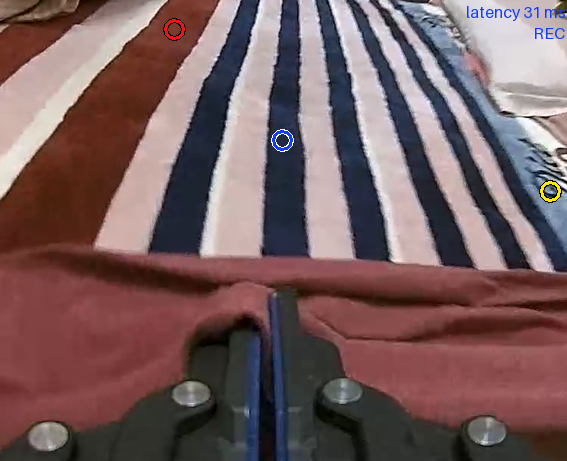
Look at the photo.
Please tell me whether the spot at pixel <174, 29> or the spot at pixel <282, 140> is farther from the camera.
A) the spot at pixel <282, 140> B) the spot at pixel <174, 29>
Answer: B
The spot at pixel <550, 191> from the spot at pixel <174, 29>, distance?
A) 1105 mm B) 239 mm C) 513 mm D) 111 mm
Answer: C
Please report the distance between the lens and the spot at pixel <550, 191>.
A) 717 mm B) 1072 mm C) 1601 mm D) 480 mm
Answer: D
